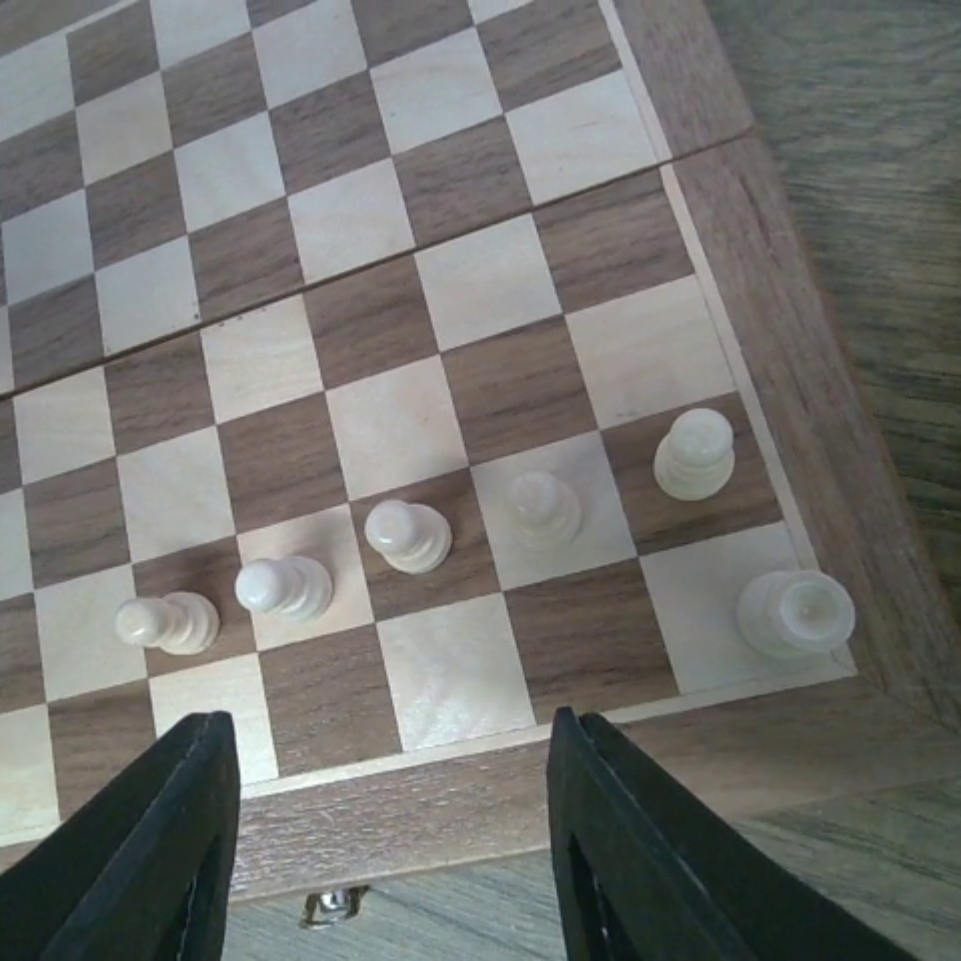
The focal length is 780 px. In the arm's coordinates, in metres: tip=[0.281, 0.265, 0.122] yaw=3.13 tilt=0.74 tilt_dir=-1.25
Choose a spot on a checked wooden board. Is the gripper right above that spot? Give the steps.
Checked wooden board: pixel (197, 279)
Spot straight below the gripper: (495, 727)
Error right in the image ≈ -0.078 m
Error up in the image ≈ 0.117 m
Image right, in the arm's axes = (cos(yaw), sin(yaw)) = (cos(3.13), sin(3.13)) = (-1.000, 0.012)
Image up, in the arm's axes = (-sin(yaw), cos(yaw)) = (-0.012, -1.000)
Move = error right × image right + error up × image up = -0.078 × (-1.000, 0.012) + 0.117 × (-0.012, -1.000) = (0.077, -0.118) m
Target = tip + move = (0.281, 0.265) + (0.077, -0.118) = (0.358, 0.147) m
Distance to move = √(0.077² + (-0.118)²) = 0.141 m
Lined up (within 0.02 m)? 0.141 ≥ 0.02, so no
